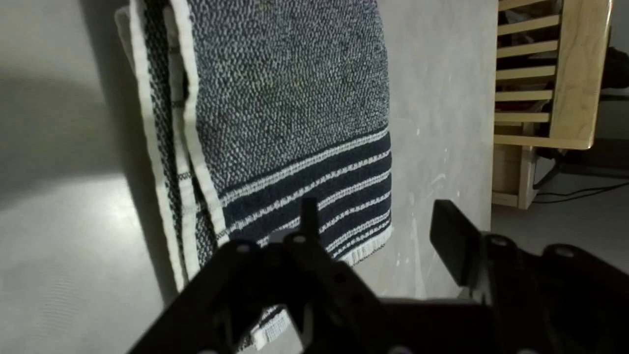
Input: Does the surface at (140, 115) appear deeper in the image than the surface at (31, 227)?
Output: Yes.
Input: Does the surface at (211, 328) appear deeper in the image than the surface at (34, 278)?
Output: No.
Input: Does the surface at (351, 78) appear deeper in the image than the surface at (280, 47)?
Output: Yes.
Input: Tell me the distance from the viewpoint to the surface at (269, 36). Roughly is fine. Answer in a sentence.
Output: The depth is 9 inches.
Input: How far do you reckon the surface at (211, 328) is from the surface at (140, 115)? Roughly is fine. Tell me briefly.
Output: Close to 6 inches.
